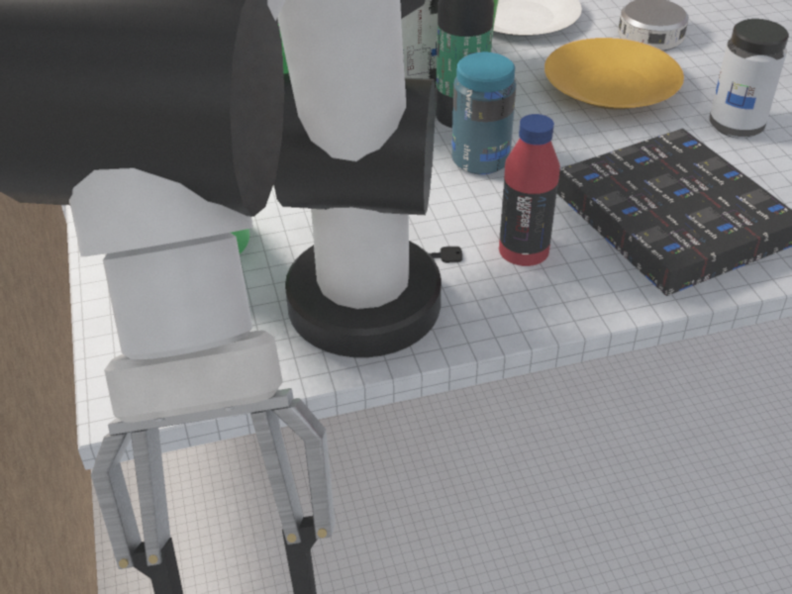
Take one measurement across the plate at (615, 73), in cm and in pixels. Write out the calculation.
Real span ≈ 16.1 cm
Opposite edges: (545, 73), (682, 73)
Span in pixels = 682 − 545 = 137 px
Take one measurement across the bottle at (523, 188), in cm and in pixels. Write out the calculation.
Real span ≈ 4.8 cm
Opposite edges: (503, 187), (556, 192)
Span in pixels = √((556 − 503)² + (192 − 187)²) = 53 px
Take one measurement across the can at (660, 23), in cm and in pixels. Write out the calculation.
Real span ≈ 8.2 cm
Opposite edges: (621, 14), (685, 30)
Span in pixels = √((685 − 621)² + (30 − 14)²) = 66 px
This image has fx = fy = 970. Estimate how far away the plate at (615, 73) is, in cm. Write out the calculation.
Depth = focal length × real span ÷ span in pixels = 970 × 16.1 ÷ 137 = 114.0 cm
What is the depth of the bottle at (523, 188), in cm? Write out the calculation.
Depth = focal length × real span ÷ span in pixels = 970 × 4.8 ÷ 53 = 87.8 cm
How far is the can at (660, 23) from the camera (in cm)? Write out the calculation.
Depth = focal length × real span ÷ span in pixels = 970 × 8.2 ÷ 66 = 120.5 cm
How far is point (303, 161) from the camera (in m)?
0.73
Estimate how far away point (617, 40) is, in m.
1.21
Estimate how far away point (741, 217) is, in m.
0.94
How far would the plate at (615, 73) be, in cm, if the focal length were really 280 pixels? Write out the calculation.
Depth = focal length × real span ÷ span in pixels = 280 × 16.1 ÷ 137 = 32.9 cm
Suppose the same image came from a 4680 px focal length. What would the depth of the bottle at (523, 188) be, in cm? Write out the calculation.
Depth = focal length × real span ÷ span in pixels = 4680 × 4.8 ÷ 53 = 423.8 cm
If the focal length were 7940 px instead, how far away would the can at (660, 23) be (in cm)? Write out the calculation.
Depth = focal length × real span ÷ span in pixels = 7940 × 8.2 ÷ 66 = 986.5 cm
